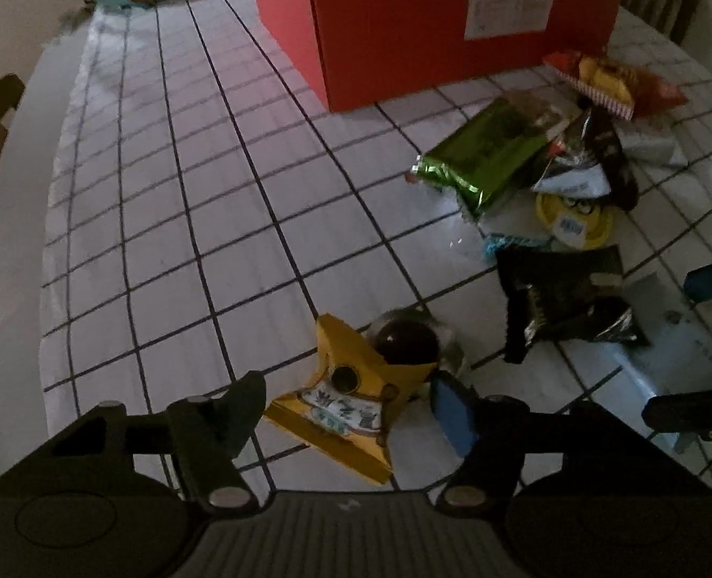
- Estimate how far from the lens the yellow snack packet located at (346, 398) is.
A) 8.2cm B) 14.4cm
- B)
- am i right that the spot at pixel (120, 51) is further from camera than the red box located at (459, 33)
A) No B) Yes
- B)
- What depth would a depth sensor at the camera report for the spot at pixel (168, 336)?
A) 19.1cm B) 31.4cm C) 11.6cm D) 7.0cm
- A)
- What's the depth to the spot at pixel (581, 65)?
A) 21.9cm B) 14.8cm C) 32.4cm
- A)
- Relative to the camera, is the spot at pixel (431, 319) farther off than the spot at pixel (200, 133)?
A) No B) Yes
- A)
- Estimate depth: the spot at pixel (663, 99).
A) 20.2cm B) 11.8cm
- A)
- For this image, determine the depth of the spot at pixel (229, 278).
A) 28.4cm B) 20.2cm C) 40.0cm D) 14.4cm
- B)
